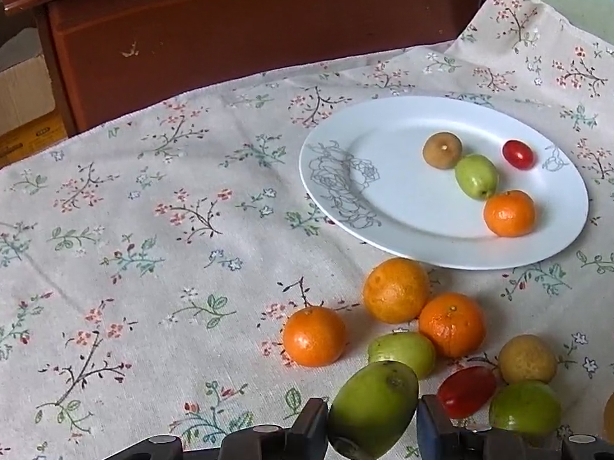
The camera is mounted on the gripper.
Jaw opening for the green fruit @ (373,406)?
0.024 meters
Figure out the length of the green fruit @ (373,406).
0.036 meters
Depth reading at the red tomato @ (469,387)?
0.209 meters
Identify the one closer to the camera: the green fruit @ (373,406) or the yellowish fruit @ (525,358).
the green fruit
